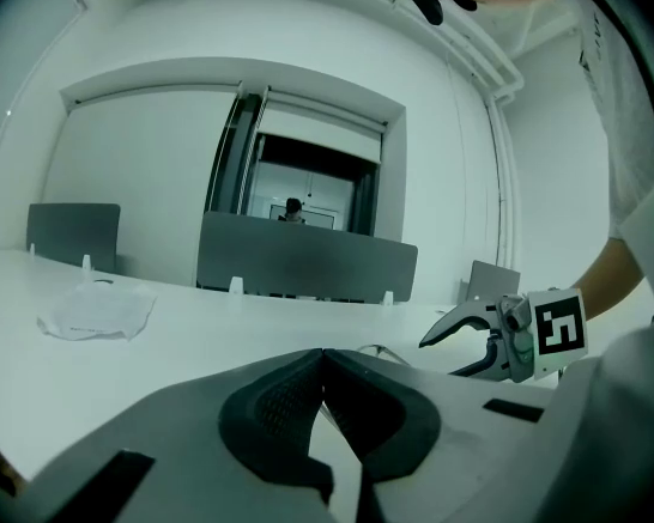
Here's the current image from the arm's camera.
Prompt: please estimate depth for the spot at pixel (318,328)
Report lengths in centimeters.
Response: That's 41.1 cm.

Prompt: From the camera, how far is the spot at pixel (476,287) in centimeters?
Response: Around 88.0 cm.

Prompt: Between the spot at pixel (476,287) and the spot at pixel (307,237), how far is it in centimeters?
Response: Best guess: 100.2 cm.

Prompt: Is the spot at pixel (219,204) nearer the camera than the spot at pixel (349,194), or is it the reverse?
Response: the spot at pixel (219,204)

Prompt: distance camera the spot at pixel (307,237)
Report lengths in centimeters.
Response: Roughly 59.3 cm.

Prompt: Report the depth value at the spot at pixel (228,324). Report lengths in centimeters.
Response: Approximately 34.3 cm.

